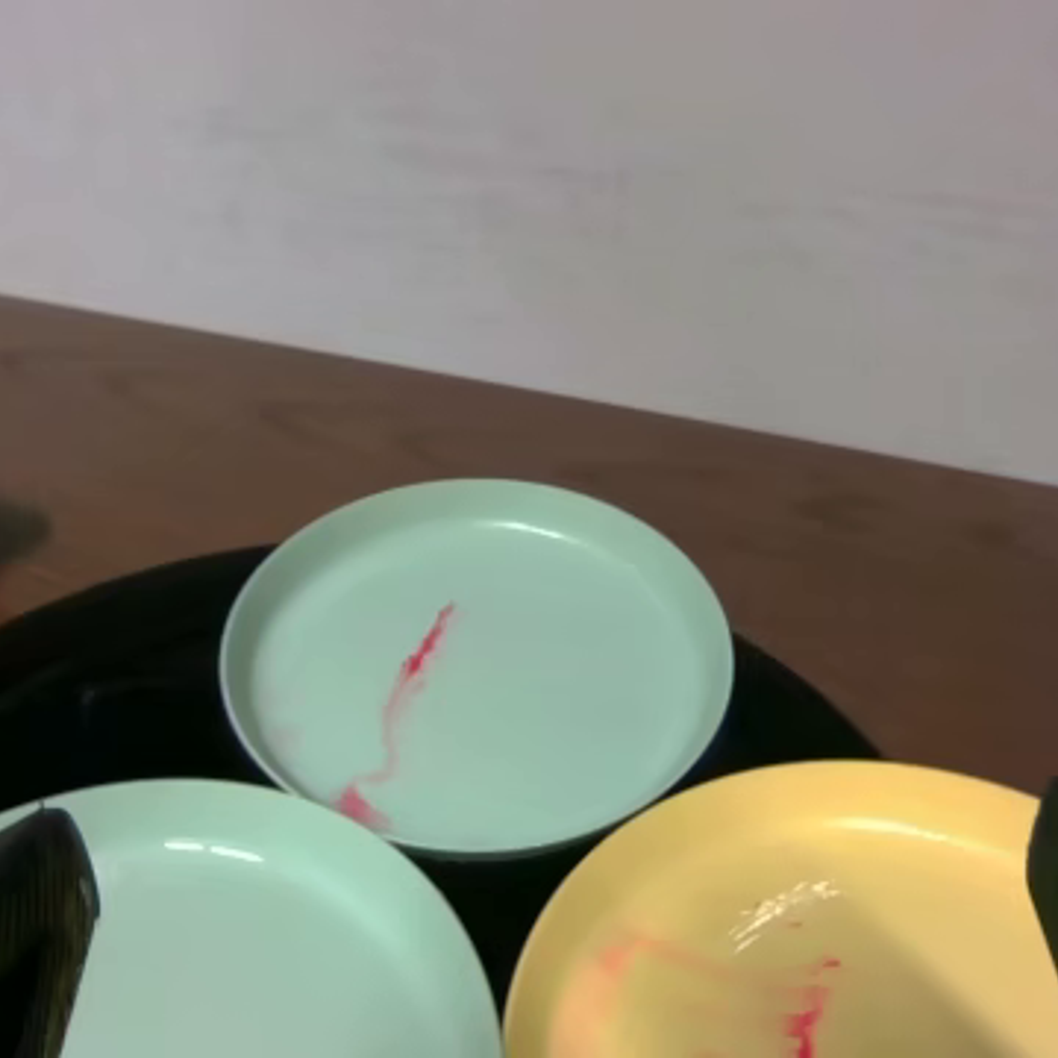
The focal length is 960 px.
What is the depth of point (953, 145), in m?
0.49
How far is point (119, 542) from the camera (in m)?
0.44
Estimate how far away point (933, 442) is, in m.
0.56
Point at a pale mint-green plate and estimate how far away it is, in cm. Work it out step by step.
Location: (477, 636)
Endpoints: (221, 667), (730, 667)
Apparent span = 730 - 221 = 509 px
Physical span ≈ 18.0 cm
Distance = focal length × physical span / apparent span = 960 × 18.0 / 509 = 33.9 cm
